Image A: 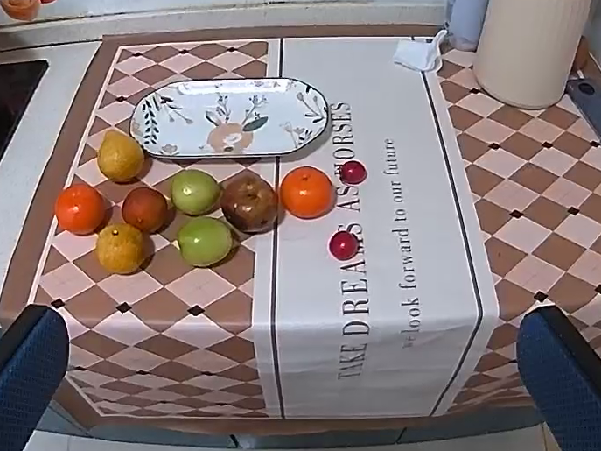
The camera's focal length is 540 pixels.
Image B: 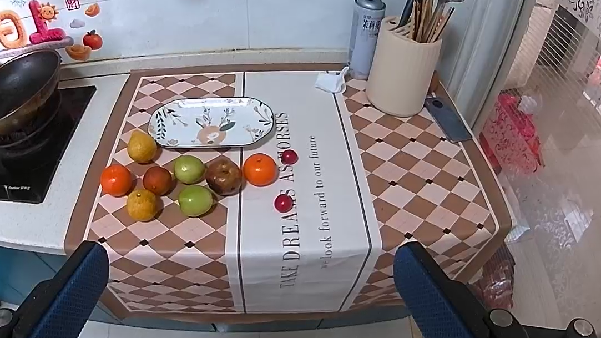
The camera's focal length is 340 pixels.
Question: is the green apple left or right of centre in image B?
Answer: left

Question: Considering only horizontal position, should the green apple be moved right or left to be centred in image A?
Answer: right

